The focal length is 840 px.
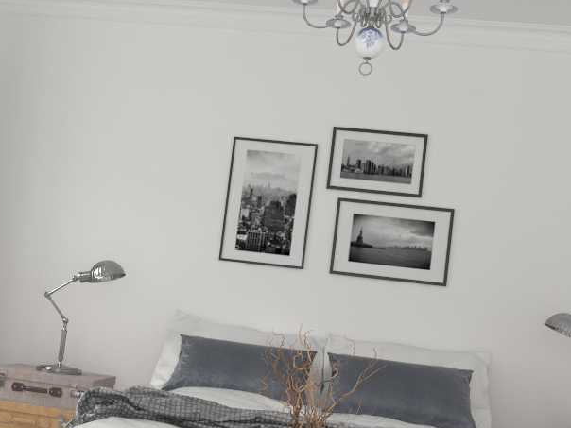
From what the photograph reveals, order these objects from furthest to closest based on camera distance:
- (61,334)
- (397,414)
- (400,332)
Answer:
1. (400,332)
2. (61,334)
3. (397,414)

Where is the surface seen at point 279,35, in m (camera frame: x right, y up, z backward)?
(-0.05, 1.16, -5.58)

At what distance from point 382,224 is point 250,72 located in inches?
51.7

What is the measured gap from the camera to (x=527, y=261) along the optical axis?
528 centimetres

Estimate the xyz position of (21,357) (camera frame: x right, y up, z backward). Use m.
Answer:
(-1.74, -0.94, -5.36)

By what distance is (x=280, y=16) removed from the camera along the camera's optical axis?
18.2 ft

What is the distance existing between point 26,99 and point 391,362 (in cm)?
298

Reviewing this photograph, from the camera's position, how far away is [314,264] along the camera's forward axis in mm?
5350

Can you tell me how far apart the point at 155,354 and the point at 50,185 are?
1337 millimetres

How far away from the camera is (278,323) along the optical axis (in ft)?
17.4

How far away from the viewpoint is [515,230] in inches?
209

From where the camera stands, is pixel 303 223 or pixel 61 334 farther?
pixel 303 223

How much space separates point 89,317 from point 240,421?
225 cm

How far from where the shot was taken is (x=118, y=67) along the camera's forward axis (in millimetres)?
5612

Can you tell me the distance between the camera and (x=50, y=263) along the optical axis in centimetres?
544

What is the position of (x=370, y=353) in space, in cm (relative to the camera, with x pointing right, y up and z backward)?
(50, -82, -495)

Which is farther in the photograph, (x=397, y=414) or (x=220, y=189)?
(x=220, y=189)

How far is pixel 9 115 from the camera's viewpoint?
561cm

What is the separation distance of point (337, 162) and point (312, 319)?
3.32 feet

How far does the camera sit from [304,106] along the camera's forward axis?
18.1 feet

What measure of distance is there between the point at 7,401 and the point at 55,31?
99.9 inches

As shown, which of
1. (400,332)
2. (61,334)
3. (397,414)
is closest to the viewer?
(397,414)

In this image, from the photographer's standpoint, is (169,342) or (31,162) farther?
(31,162)
